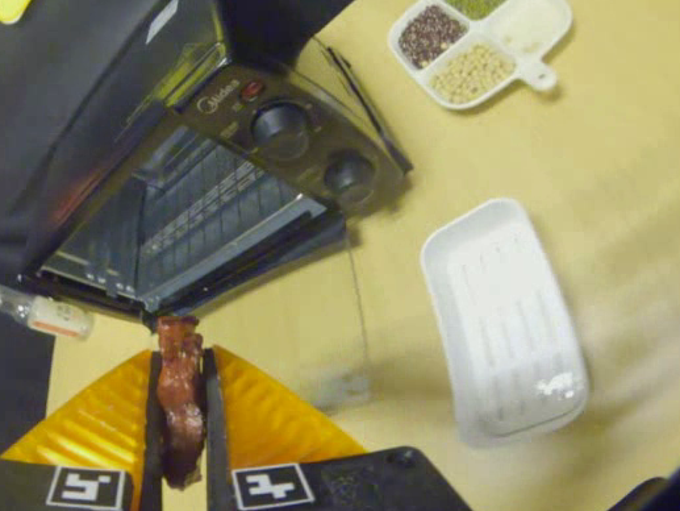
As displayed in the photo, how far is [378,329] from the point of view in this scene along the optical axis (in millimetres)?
318

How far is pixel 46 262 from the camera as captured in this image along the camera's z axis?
33.2 centimetres

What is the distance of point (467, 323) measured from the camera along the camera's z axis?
26.4cm

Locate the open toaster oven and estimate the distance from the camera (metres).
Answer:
(226,166), 0.428 metres

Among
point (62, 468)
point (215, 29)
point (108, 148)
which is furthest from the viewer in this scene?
point (108, 148)

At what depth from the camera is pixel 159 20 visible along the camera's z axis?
0.317 meters

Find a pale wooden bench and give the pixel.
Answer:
[660, 154]

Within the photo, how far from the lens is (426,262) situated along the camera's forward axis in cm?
25.7

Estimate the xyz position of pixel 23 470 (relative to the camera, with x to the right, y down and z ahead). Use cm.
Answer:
(-5.5, 5.5, 5.7)

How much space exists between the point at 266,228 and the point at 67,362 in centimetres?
51.1

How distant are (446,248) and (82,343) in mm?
613

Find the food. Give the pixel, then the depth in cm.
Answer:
[180,397], 10.7 cm

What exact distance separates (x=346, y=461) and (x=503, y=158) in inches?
10.84

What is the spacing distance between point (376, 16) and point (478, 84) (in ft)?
0.697

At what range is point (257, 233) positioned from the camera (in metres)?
0.371

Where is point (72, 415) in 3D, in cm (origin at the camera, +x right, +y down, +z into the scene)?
(-6.3, 5.2, 8.8)

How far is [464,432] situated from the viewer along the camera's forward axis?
22.8cm

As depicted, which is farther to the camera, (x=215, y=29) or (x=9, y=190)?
(x=9, y=190)

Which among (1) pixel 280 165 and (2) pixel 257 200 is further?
(2) pixel 257 200

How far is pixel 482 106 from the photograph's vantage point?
317mm
